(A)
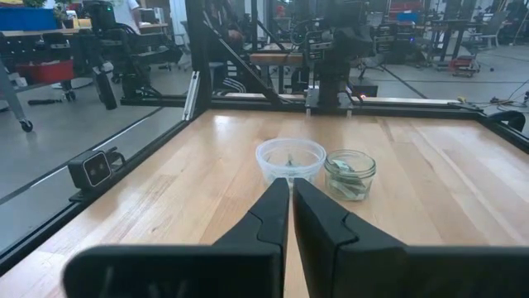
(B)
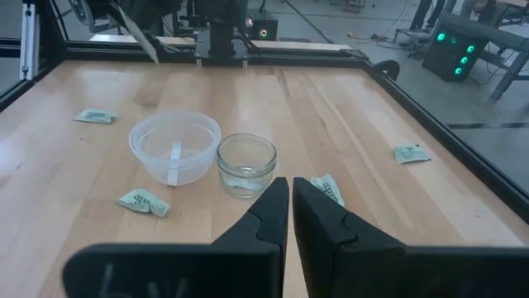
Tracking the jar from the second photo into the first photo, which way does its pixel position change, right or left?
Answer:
Right
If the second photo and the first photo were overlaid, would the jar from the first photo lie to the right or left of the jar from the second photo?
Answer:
Right
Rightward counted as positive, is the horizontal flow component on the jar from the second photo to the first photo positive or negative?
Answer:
Positive
